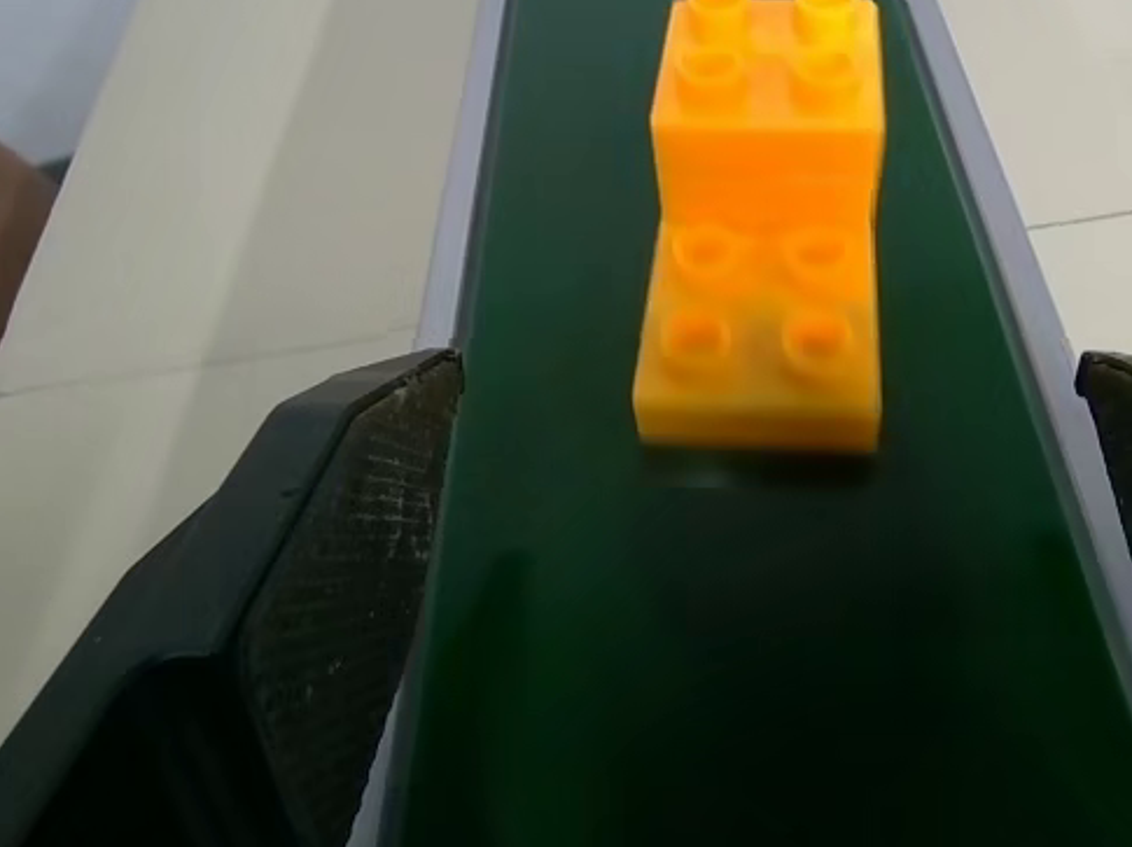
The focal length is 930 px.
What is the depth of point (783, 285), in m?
0.11
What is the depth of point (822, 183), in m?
0.11
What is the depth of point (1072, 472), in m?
0.11
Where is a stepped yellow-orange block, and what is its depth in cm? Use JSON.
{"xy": [759, 246], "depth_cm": 11.6}
